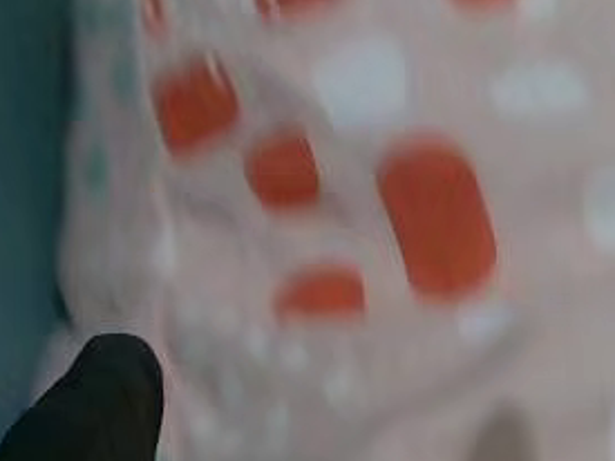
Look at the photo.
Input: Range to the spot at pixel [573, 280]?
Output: Roughly 19.6 cm from the viewpoint.
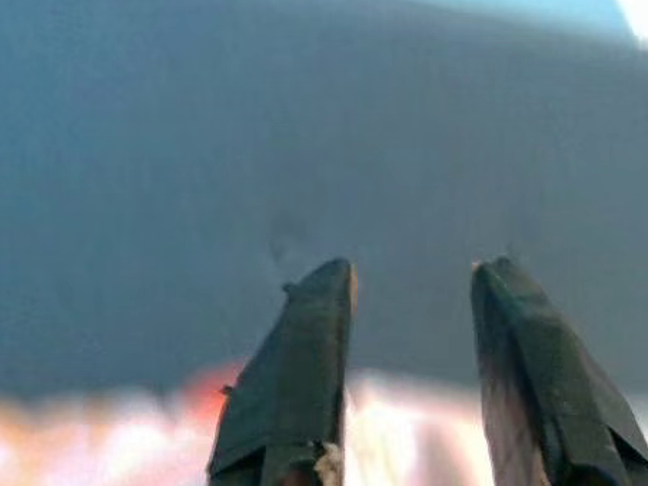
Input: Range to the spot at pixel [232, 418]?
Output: Roughly 7.2 cm from the viewpoint.
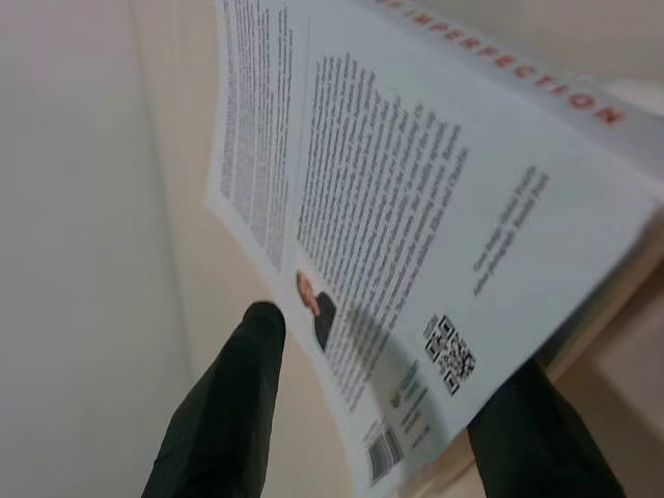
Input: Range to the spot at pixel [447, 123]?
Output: Roughly 8.4 cm from the viewpoint.
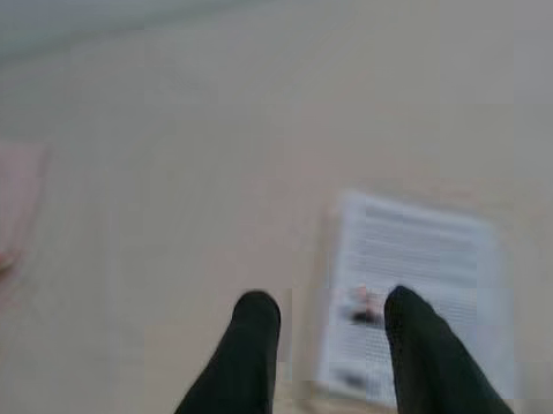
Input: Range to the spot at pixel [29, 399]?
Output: Roughly 41.7 cm from the viewpoint.
